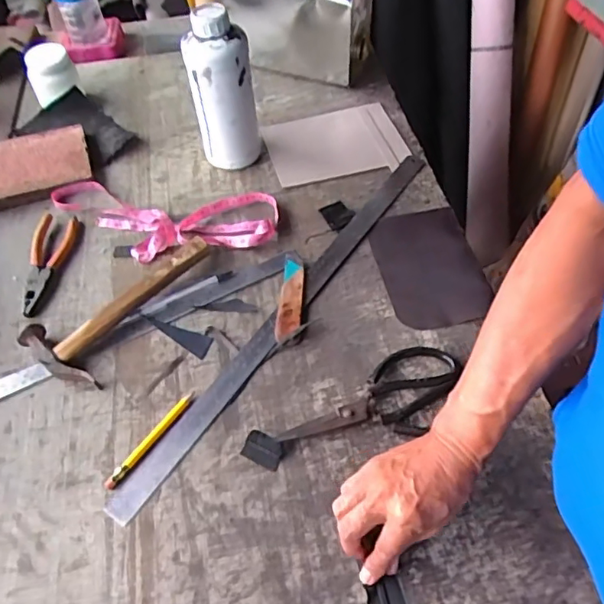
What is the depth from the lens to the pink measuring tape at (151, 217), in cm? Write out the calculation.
Opposite edges: (51, 200), (280, 216)
Physical size across the line of sight ≈ 31.4 cm
Size in the image = sqrt((280 - 51)^2 + (216 - 200)^2) = 230 px
Focal length ≈ 550 px
Depth = focal length * physical size / size in the image = 550 * 31.4 / 230 = 75.1 cm
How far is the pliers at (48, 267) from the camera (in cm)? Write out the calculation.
Opposite edges: (75, 216), (24, 317)
Physical size across the line of sight ≈ 14.8 cm
Size in the image = sqrt((75 - 24)^2 + (317 - 216)^2) = 113 px
Depth = focal length * physical size / size in the image = 550 * 14.8 / 113 = 72.0 cm
